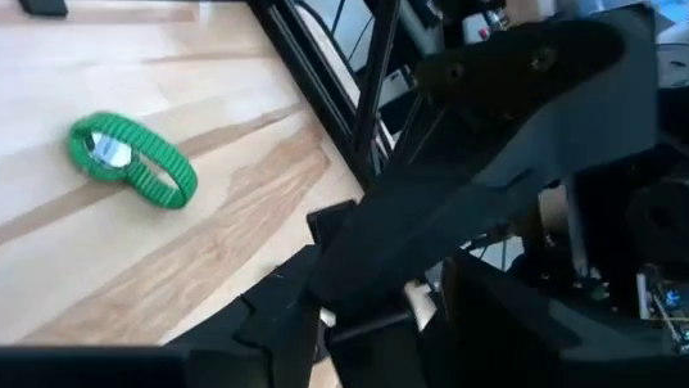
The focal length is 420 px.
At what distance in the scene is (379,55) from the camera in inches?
18.24

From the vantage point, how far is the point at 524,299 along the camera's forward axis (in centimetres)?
7.5

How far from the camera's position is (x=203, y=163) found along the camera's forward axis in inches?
13.19

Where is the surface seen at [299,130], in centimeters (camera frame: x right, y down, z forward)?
(-5.1, -7.1, 47.0)

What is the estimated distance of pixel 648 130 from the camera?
0.288 ft

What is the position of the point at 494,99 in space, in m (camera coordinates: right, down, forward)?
(0.038, -0.024, 0.106)

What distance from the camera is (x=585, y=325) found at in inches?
2.60

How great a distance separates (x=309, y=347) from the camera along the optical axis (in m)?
0.089

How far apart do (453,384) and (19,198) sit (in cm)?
23.8

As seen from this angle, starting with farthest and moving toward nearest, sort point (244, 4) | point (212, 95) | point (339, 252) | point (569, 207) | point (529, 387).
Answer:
1. point (244, 4)
2. point (212, 95)
3. point (569, 207)
4. point (339, 252)
5. point (529, 387)

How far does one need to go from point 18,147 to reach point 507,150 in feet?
0.852

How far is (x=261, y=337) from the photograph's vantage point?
6.2 cm

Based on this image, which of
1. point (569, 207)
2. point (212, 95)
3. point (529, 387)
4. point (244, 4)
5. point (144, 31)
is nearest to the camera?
point (529, 387)

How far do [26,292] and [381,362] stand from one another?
0.205m

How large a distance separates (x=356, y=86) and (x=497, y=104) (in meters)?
0.513

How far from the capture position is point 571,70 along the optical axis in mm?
91

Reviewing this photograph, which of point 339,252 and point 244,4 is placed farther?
point 244,4

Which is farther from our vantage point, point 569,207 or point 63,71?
point 63,71

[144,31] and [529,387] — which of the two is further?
[144,31]

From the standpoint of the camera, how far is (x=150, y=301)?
0.834 ft

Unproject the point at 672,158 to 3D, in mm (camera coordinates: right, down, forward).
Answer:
(87, -9, 111)

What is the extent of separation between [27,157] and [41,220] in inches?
1.50

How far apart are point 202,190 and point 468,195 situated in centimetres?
27.5
